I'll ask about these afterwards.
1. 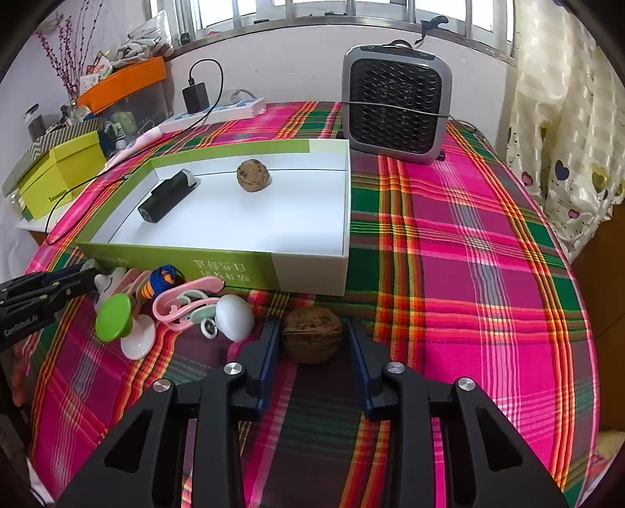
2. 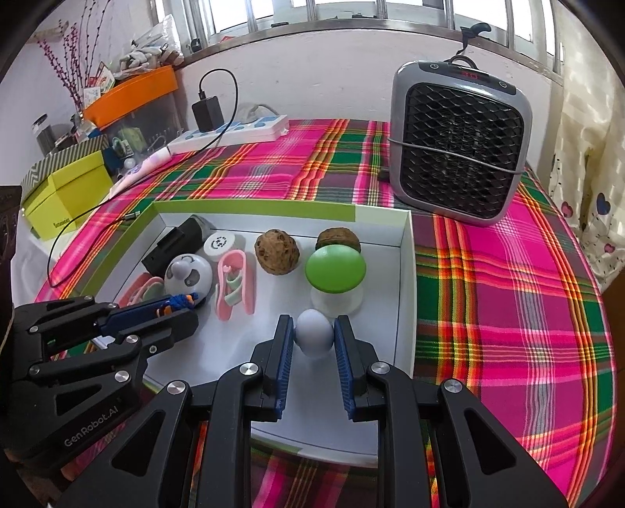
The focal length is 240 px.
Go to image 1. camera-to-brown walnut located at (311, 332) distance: 4.2 inches
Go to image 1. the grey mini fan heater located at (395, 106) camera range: 7.7 inches
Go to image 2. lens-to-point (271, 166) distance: 11.3 inches
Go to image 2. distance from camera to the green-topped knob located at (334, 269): 5.1 inches
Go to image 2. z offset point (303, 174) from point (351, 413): 7.7 inches
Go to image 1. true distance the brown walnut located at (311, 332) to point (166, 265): 4.1 inches
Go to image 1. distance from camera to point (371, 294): 5.5 inches
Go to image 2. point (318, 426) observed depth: 4.0 inches
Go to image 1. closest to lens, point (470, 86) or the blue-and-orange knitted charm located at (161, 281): The blue-and-orange knitted charm located at (161, 281)
